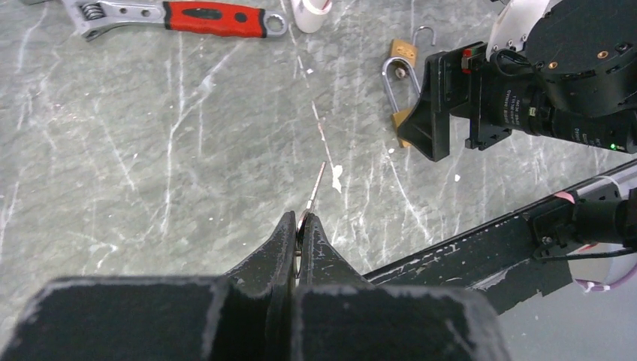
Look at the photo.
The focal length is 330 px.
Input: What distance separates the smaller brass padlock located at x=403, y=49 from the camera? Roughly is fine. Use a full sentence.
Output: The camera's distance to the smaller brass padlock located at x=403, y=49 comes out to 0.43 metres.
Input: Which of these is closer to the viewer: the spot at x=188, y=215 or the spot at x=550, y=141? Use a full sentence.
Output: Looking at the spot at x=188, y=215 and the spot at x=550, y=141, what sits nearer the lens is the spot at x=188, y=215.
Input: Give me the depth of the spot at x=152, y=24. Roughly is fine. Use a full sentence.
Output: The camera sees the spot at x=152, y=24 at a depth of 0.34 metres.
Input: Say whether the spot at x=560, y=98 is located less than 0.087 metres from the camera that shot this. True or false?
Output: False
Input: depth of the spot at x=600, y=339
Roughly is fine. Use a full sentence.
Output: In this image, the depth of the spot at x=600, y=339 is roughly 0.49 metres.
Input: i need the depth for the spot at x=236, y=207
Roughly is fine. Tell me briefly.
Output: The scene depth at the spot at x=236, y=207 is 0.35 metres.
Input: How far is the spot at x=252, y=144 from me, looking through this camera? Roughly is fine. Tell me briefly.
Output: The depth of the spot at x=252, y=144 is 0.37 metres.
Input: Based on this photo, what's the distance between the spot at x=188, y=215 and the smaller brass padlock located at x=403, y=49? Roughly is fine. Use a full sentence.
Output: The distance of the spot at x=188, y=215 from the smaller brass padlock located at x=403, y=49 is about 0.34 metres.
